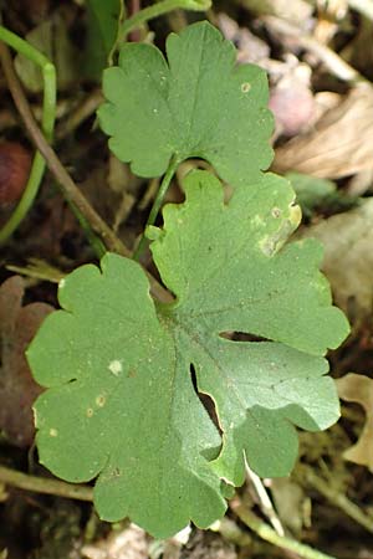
Which is nearer in depth, point (312, 224) or the green leaf @ (163, 345)?
Closer: the green leaf @ (163, 345)
Does the small stick @ (316, 50) appear closer to the camera than the plant stem @ (157, 204) in this picture? Write 1 for yes and 0 for no.
0
How far does point (326, 101) lie from the point of view of this shot, in centimeters?
Somewhere near 22.2 centimeters.
Next, the distance between the green leaf @ (163, 345) and the plant stem @ (157, 204). In centimeters, please.
Approximately 2.1 centimeters.
